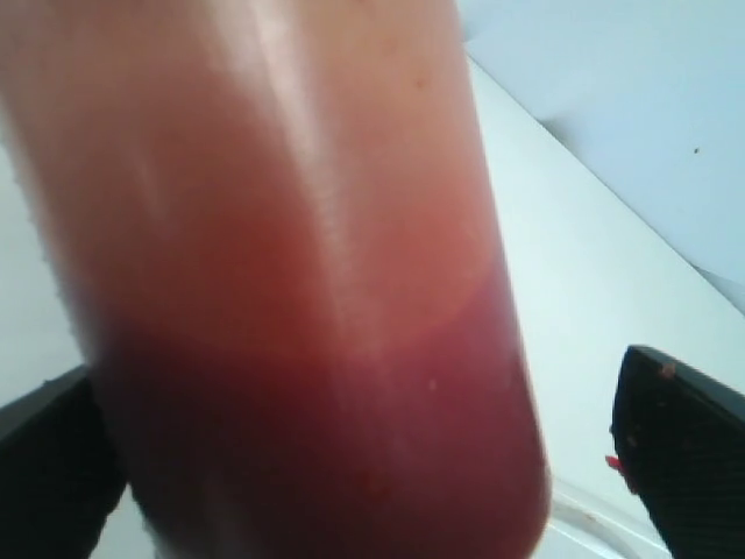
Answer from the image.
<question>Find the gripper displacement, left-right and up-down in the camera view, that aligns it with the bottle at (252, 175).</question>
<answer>Approximately 0.6 inches left and 2.3 inches up.</answer>
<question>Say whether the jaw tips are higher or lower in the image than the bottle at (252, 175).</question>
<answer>The jaw tips are lower in the image.</answer>
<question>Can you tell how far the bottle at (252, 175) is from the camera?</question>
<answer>About 2.6 inches from the camera.</answer>
